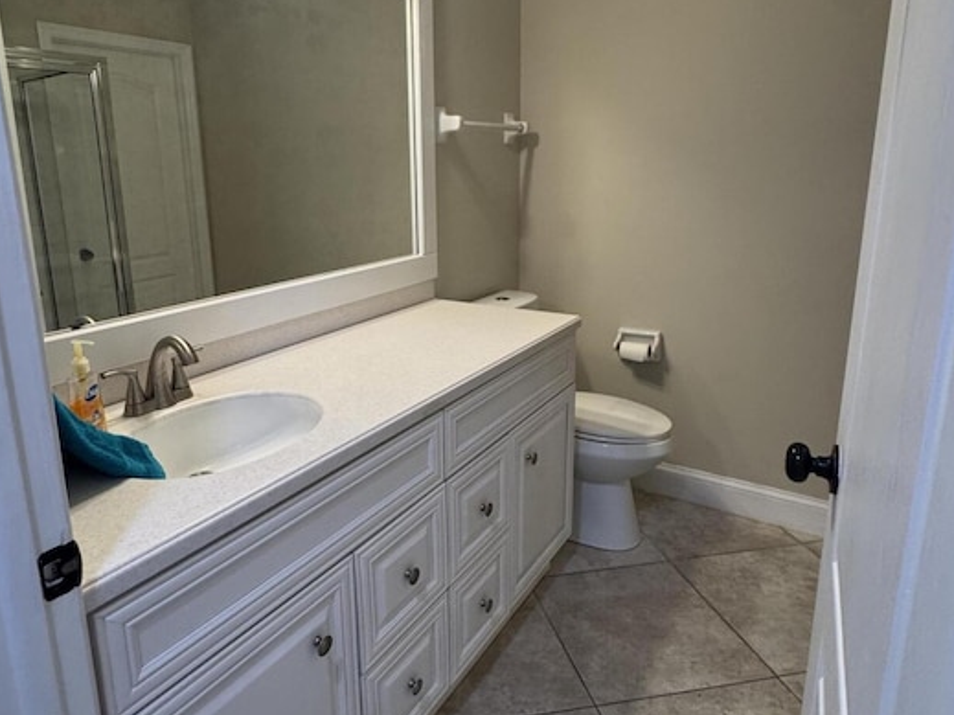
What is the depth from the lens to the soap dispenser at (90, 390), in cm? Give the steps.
Edges: (76, 341), (90, 424)
Real span across the line of sight: about 15.3 cm
Apparent span = sqrt((90 - 76)^2 + (424 - 341)^2) = 84 px
Focal length: about 640 px
Depth = focal length * real span / apparent span = 640 * 15.3 / 84 = 116.6 cm
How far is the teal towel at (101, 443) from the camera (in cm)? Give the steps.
Edges: (56, 420), (165, 477)
Real span across the line of sight: about 18.8 cm
Apparent span = sqrt((165 - 56)^2 + (477 - 420)^2) = 123 px
Depth = focal length * real span / apparent span = 640 * 18.8 / 123 = 97.8 cm
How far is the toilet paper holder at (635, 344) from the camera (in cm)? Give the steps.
Edges: (613, 346), (663, 346)
Real span across the line of sight: about 19.0 cm
Apparent span = 663 - 613 = 50 px
Depth = focal length * real span / apparent span = 640 * 19.0 / 50 = 243.2 cm
